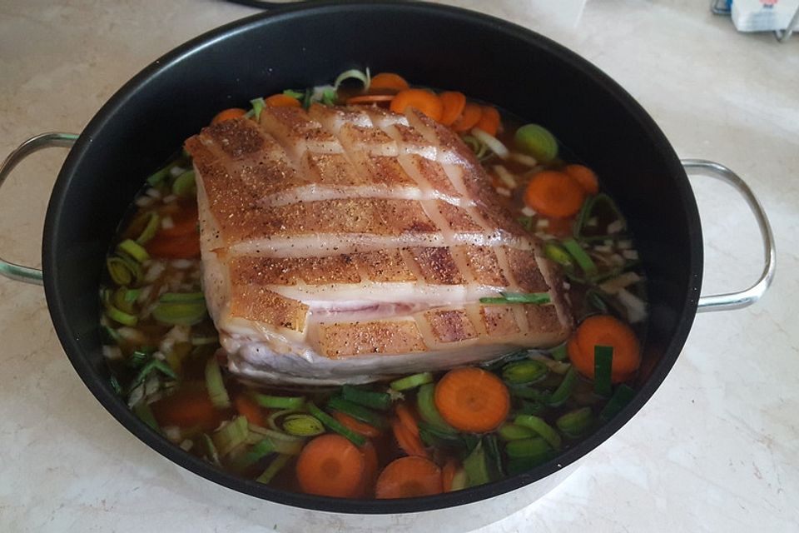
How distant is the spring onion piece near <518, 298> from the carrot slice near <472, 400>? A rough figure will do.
5 cm
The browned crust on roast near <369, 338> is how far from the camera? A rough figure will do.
54 cm
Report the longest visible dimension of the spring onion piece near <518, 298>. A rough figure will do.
3 cm
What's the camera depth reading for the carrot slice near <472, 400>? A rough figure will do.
56 cm
